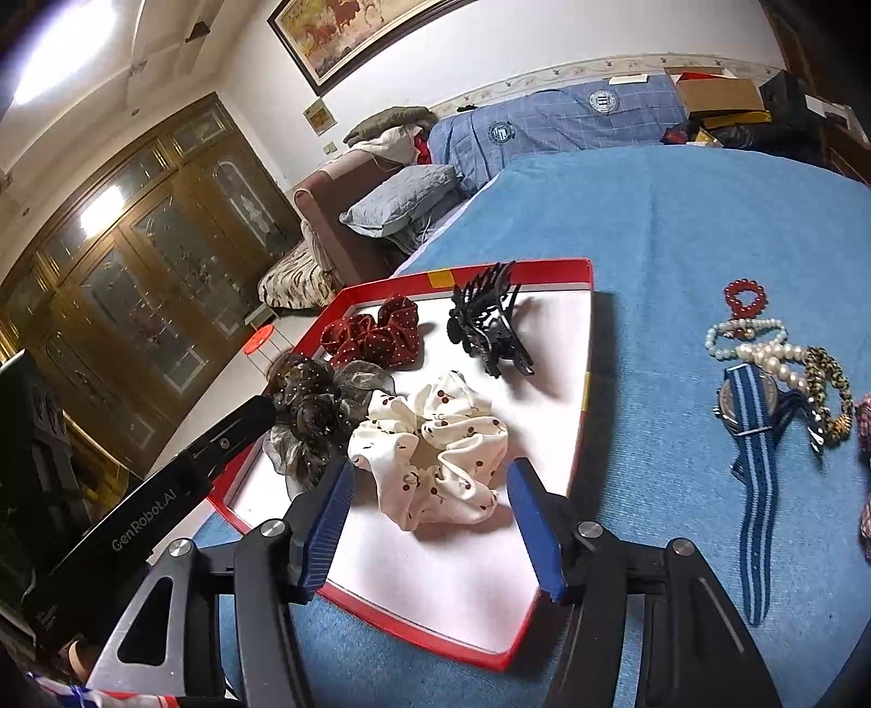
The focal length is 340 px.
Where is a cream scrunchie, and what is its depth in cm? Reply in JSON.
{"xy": [452, 490], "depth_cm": 14.9}
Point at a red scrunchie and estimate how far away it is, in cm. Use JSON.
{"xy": [388, 342], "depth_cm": 24.9}
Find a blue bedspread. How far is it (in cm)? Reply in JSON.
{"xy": [669, 225], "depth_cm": 24.7}
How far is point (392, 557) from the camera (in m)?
0.165
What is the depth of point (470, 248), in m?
0.370
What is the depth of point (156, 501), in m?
0.073
